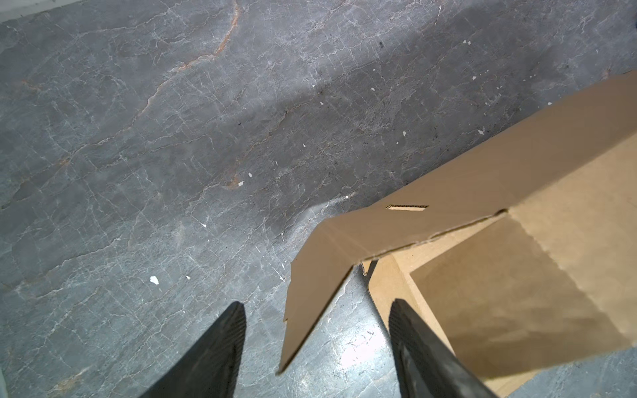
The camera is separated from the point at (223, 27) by 28.6 centimetres.
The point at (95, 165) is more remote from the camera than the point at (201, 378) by 17.8 centimetres.
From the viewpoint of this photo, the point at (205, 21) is 28.4 centimetres away.
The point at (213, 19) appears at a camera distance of 28.5 centimetres.
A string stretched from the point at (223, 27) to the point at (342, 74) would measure 16.2 centimetres.
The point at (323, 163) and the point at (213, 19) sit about 22.3 centimetres from each other.
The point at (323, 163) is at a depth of 27.5 centimetres.
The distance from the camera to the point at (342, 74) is 29.5 centimetres.
